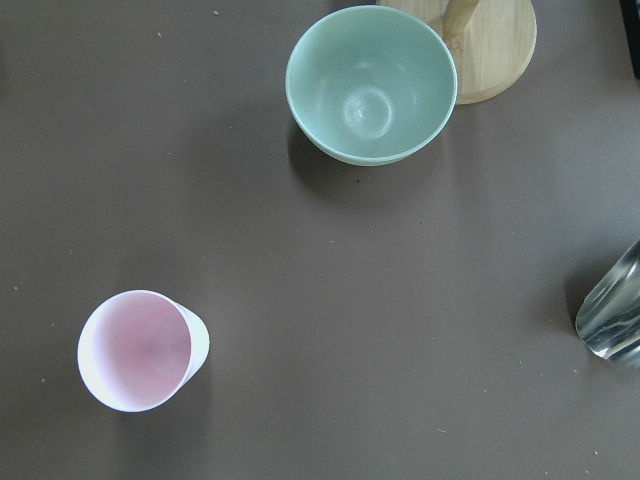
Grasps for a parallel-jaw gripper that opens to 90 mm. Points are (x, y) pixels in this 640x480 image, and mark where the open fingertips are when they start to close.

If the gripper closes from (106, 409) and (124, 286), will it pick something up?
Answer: Yes

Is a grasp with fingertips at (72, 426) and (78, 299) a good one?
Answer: No

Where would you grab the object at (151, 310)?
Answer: [[146, 285], [151, 415]]

